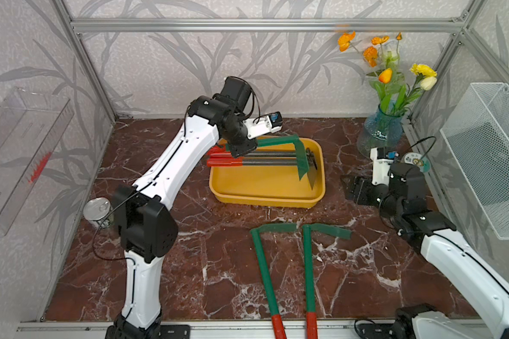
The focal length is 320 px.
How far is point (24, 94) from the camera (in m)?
0.781
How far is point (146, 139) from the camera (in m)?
1.167
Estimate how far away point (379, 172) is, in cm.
75.0
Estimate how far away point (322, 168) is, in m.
0.994
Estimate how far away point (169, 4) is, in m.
0.938
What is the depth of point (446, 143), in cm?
88.8
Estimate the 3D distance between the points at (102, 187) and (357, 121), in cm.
95.2
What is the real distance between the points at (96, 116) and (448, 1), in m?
1.226
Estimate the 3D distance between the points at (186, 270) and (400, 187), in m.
0.589
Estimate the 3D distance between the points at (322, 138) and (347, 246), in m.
0.422
